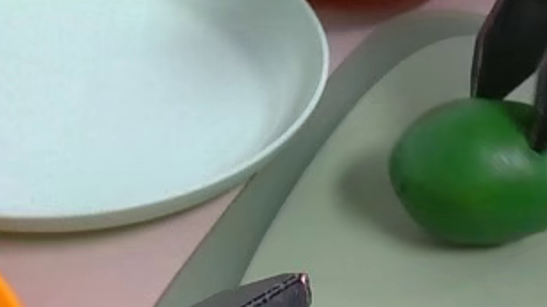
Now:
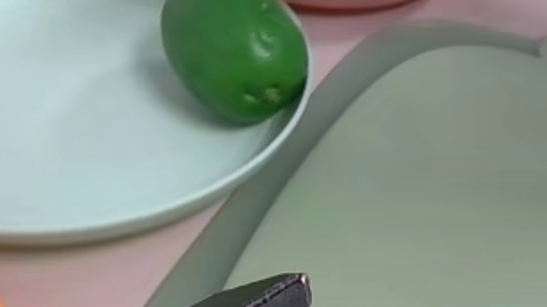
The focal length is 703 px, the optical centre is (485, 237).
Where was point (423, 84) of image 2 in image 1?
[439, 72]
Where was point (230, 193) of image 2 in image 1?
[248, 180]
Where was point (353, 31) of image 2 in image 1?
[365, 20]
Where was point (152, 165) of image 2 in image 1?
[165, 152]
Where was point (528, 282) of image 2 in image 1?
out of view
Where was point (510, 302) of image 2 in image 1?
[539, 289]
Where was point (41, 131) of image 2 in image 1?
[50, 118]
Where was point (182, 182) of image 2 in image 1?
[197, 170]
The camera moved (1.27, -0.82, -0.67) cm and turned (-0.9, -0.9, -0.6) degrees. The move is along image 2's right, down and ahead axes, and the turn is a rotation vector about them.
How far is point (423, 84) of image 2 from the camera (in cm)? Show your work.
Same point in image 1: (439, 72)
Lens distortion: small
Without the rotation = (439, 72) rotated by (0.9, 0.9, 0.6) degrees = (452, 60)
Disparity in x = 452 − 423 = 29 px
Pixels from centre = 452 − 485 = -33 px
Depth = (focal length × move right − pixels from centre × move ahead) ÷ disparity = (703 × 1.27 − (-33) × (-0.67)) ÷ 29 = (892.81 − 22.11) ÷ 29 = 870.7 ÷ 29 = 30.0 cm
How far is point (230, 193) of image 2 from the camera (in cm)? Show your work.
Same point in image 1: (248, 180)
Lens distortion: small
Without the rotation = (248, 180) rotated by (0.9, 0.9, 0.6) degrees = (261, 167)
Disparity in x = 261 − 230 = 31 px
Pixels from centre = 261 − 485 = -224 px
Depth = (focal length × move right − pixels from centre × move ahead) ÷ disparity = (703 × 1.27 − (-224) × (-0.67)) ÷ 31 = (892.81 − 150.08) ÷ 31 = 742.73 ÷ 31 = 24.0 cm
